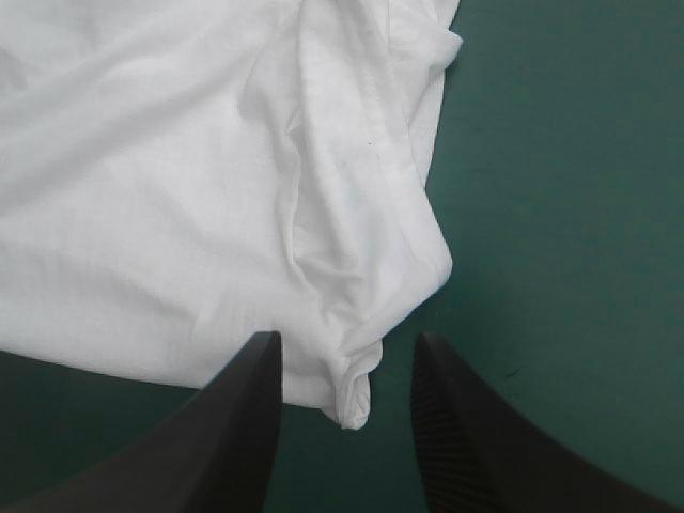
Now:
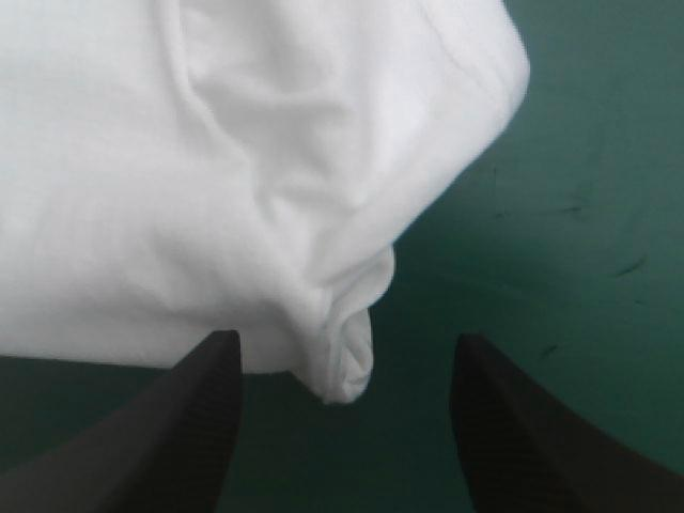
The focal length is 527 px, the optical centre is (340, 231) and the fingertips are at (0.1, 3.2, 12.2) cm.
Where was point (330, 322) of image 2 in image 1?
[348, 375]
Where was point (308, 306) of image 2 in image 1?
[338, 364]
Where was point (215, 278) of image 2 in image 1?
[299, 347]
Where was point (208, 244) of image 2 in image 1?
[297, 331]
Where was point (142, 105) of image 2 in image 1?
[271, 265]
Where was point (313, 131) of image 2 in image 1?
[347, 286]
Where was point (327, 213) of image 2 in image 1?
[351, 322]
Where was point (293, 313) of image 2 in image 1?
[331, 367]
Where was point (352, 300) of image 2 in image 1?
[360, 367]
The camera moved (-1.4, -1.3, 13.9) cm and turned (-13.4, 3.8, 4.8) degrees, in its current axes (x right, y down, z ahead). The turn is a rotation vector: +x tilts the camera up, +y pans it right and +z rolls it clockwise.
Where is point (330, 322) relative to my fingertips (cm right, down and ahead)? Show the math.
Same point in image 1: (348, 375)
Lens distortion: small
Without the rotation = (348, 375) rotated by (13.4, -3.8, -4.8) degrees = (320, 249)
Disparity in y = 249 − 322 = -73 px
Pixels from centre = 249 − 231 = 18 px
Depth = (focal length × move down − pixels from centre × move ahead) / disparity = (527 × (-1.3) − 18 × 13.9) / (-73) = (-685.1 − 250.2) / (-73) = -935.3 / (-73) = 12.8 cm
Right of the camera = (x − centre x) × depth / focal length = (330 − 340) × 12.8 / 527 = -0.2 cm
Down from the camera = (y − centre y) × depth / focal length = (322 − 231) × 12.8 / 527 = 2.2 cm
Offset = (right, down, depth) − fingertips = (-0.2, 2.2, 12.8) − (0.1, 3.2, 12.2) = (-0.3, -1.0, 0.6) cm
Would closing now pinch that exact spot? maybe
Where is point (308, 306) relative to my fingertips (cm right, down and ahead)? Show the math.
Same point in image 1: (338, 364)
Lens distortion: small
Without the rotation = (338, 364) rotated by (13.4, -3.8, -4.8) degrees = (309, 239)
Disparity in y = 239 − 306 = -67 px
Pixels from centre = 239 − 231 = 8 px
Depth = (focal length × move down − pixels from centre × move ahead) / disparity = (527 × (-1.3) − 8 × 13.9) / (-67) = (-685.1 − 111.2) / (-67) = -796.3 / (-67) = 11.9 cm
Right of the camera = (x − centre x) × depth / focal length = (308 − 340) × 11.9 / 527 = -0.7 cm
Down from the camera = (y − centre y) × depth / focal length = (306 − 231) × 11.9 / 527 = 1.7 cm
Offset = (right, down, depth) − fingertips = (-0.7, 1.7, 11.9) − (0.1, 3.2, 12.2) = (-0.8, -1.5, -0.3) cm
Would closing now pinch that exact spot? maybe
